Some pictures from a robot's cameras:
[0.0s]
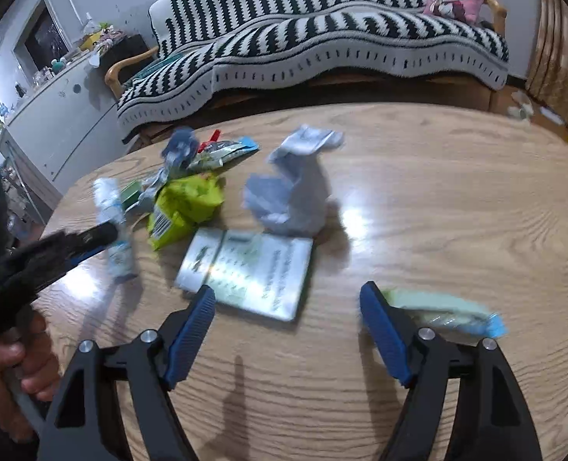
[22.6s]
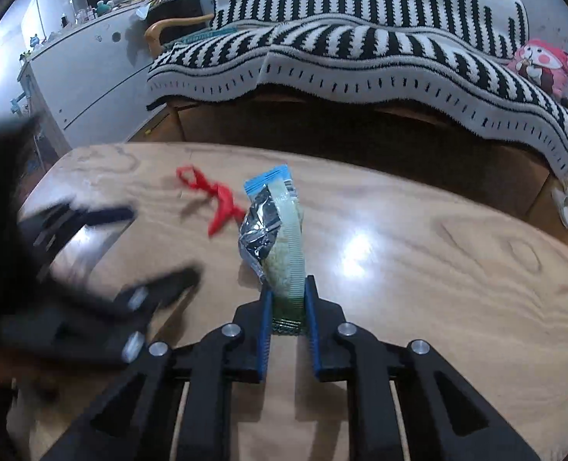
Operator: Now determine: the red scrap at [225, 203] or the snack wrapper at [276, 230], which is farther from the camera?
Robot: red scrap
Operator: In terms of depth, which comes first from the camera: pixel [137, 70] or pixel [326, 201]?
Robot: pixel [326, 201]
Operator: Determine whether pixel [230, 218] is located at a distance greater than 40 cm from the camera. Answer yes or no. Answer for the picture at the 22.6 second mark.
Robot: No.
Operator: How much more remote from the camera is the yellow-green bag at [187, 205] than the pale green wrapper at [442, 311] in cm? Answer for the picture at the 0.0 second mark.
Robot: 7.3
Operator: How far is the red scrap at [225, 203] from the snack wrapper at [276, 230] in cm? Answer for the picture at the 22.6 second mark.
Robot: 6.3
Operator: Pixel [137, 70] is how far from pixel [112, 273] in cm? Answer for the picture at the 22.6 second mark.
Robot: 147.1
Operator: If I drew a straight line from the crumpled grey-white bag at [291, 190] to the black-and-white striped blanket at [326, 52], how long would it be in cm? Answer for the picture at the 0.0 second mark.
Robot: 66.3
